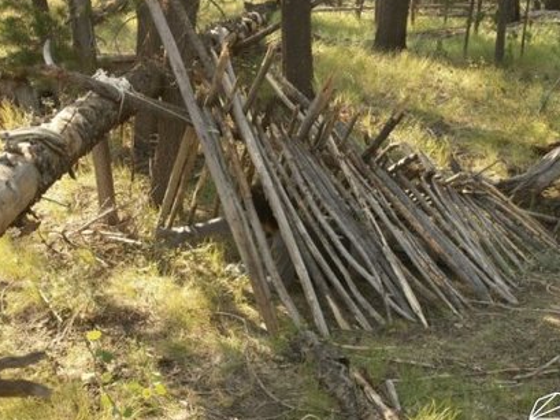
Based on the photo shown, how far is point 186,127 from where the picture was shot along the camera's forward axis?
5.46 m

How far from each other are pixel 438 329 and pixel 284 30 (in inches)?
150

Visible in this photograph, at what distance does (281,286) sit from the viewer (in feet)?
15.4

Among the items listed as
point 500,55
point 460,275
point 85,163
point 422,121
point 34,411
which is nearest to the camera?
point 34,411

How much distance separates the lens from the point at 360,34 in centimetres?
1275

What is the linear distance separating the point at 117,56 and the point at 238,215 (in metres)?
3.77

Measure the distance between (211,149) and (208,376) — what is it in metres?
1.43

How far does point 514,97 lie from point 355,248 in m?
5.20

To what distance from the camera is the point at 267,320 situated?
4583 mm

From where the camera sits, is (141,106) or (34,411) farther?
(141,106)

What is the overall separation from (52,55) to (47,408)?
127 inches

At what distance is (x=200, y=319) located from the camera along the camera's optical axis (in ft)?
15.6

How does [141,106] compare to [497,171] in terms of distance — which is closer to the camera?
[141,106]

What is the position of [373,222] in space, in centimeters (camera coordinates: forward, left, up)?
(528, -64, -8)

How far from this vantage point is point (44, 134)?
3.99m

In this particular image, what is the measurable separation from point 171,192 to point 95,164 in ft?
2.02

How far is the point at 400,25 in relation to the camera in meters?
11.1

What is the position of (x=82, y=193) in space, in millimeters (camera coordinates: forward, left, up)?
(6465, 1639, 137)

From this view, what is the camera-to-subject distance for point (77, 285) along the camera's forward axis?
4980mm

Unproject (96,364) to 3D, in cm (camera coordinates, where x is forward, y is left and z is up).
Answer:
(415, 98, -82)

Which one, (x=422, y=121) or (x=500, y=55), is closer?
(x=422, y=121)

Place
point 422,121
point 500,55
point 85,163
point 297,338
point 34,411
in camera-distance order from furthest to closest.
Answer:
1. point 500,55
2. point 422,121
3. point 85,163
4. point 297,338
5. point 34,411

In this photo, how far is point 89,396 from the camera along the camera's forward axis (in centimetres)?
386
